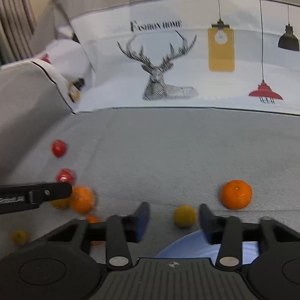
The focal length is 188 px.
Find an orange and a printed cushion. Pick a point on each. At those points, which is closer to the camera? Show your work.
Orange: pixel (236, 194), depth: about 20.8 cm
Printed cushion: pixel (201, 58), depth: about 38.9 cm
Compare the depths: 20.8 < 38.9
Closer: orange
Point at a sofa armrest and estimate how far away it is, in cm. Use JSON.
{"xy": [21, 100], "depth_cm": 25.9}
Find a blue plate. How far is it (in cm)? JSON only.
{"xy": [191, 247], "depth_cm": 17.9}
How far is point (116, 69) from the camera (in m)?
0.425
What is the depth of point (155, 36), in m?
0.380
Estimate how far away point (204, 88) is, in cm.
39.2
